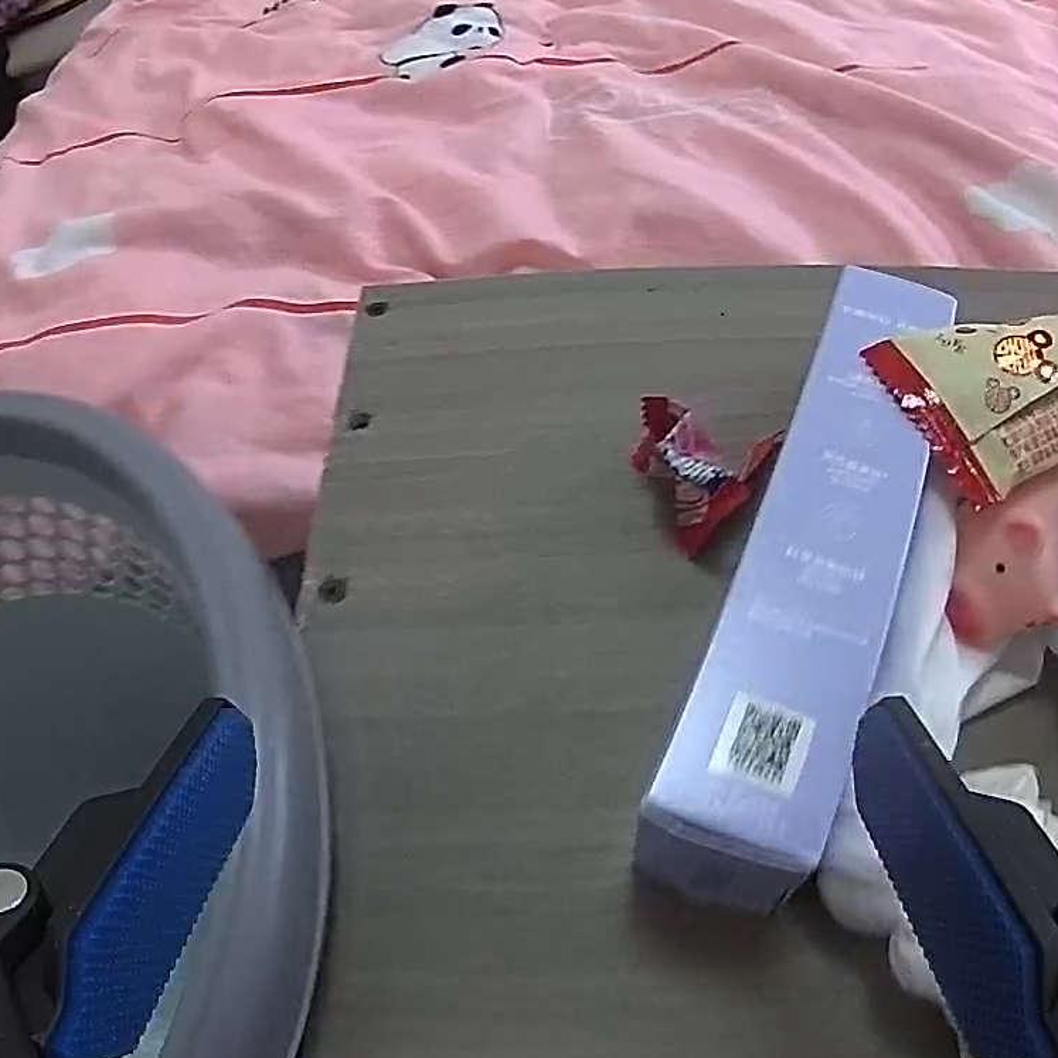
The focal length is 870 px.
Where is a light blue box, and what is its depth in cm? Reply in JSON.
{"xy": [742, 805], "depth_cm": 13.4}
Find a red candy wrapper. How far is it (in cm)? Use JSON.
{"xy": [679, 452], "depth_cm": 21.4}
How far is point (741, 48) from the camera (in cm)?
50.8
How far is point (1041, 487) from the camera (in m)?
0.173
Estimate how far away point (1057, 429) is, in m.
0.170
